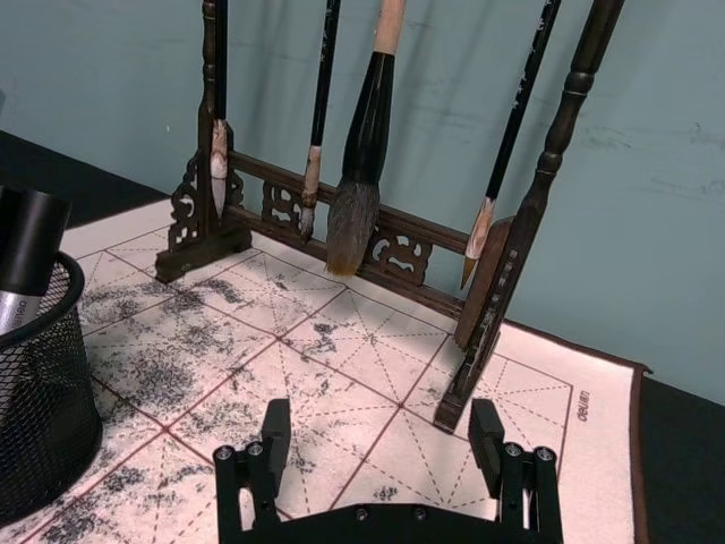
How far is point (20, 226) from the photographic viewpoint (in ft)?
0.622

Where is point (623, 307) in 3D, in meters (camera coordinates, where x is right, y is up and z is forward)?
(0.209, -0.028, 0.351)

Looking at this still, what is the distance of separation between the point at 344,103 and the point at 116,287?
9.66 inches

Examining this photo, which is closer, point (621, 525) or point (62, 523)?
point (62, 523)

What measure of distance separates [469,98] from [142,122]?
1.235ft

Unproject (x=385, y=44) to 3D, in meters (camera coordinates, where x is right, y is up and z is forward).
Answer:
(0.014, 0.121, 0.235)

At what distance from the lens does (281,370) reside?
29.7 centimetres

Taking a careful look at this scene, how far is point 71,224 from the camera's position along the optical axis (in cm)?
42.2

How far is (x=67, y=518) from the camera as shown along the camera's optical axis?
196 millimetres

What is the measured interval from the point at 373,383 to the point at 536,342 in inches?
6.05

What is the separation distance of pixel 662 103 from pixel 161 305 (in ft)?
1.252

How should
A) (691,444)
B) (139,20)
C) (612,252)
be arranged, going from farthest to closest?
(139,20)
(612,252)
(691,444)

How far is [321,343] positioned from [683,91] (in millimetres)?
298

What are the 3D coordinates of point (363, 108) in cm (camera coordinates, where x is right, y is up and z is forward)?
(0.2, 9.3, 25.1)

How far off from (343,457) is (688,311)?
0.280m

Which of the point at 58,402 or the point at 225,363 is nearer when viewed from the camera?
the point at 58,402

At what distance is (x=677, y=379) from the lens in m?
0.350

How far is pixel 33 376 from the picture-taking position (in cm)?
17.3

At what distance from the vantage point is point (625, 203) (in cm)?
32.7

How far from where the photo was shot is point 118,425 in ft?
0.789

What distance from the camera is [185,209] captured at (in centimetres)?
35.8

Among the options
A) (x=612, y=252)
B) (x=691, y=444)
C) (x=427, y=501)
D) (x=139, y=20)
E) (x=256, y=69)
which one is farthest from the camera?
(x=139, y=20)
